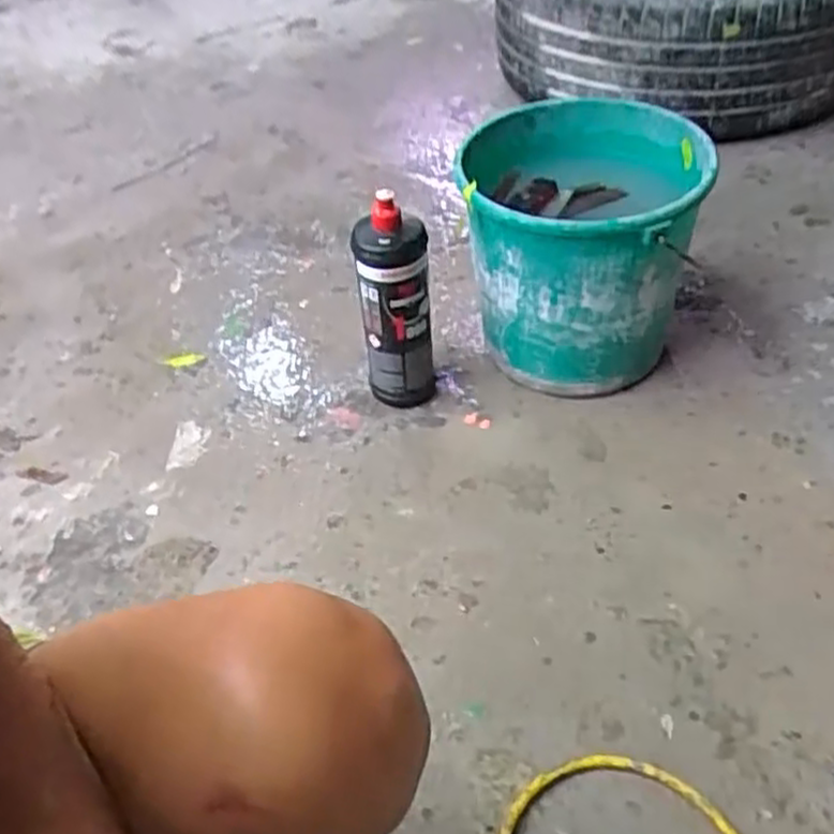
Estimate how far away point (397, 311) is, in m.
0.90
